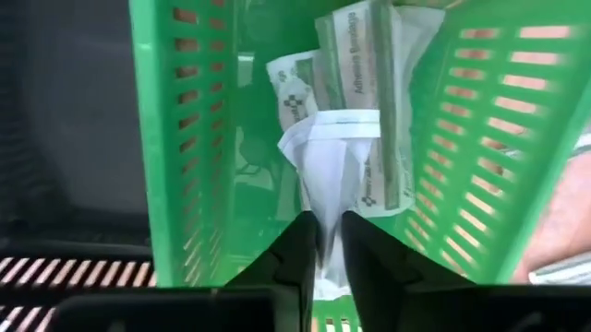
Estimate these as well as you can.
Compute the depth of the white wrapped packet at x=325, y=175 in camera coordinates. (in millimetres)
Maybe 96 millimetres.
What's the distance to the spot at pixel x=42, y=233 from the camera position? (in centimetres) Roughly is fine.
14 centimetres.
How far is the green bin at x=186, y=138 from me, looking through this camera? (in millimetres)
Maybe 86 millimetres.
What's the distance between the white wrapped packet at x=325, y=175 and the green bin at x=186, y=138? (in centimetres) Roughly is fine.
Around 4 centimetres.
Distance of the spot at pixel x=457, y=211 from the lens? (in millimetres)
Its depth is about 114 millimetres.
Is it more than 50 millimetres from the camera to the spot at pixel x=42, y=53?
Yes.
